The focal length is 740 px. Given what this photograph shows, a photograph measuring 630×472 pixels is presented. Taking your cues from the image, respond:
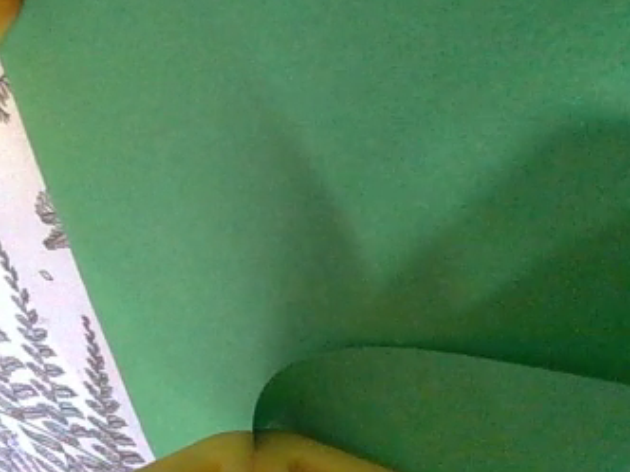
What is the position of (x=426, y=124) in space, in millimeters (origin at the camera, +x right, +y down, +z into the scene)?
(10, -10, 66)

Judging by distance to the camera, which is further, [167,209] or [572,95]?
[167,209]

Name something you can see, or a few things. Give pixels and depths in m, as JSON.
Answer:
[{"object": "green sheet", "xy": [431, 16], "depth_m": 0.061}]

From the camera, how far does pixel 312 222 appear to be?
8.0cm

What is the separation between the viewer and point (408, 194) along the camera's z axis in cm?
7.1

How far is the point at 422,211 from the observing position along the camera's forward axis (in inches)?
2.79

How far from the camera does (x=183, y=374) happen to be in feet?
0.350

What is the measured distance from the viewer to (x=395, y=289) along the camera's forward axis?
7.7cm

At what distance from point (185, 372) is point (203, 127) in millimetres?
40

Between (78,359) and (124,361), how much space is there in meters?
0.015

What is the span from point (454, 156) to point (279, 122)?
1.9 centimetres

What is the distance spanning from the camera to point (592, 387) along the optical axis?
0.066m

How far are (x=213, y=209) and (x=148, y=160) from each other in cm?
1.1

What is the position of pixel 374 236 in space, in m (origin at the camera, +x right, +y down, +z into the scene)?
(0.006, 0.000, 0.075)

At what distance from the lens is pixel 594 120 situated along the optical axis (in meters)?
0.058

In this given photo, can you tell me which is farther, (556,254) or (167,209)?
(167,209)

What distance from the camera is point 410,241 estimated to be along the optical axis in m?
0.073

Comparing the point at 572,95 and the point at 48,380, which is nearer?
the point at 572,95
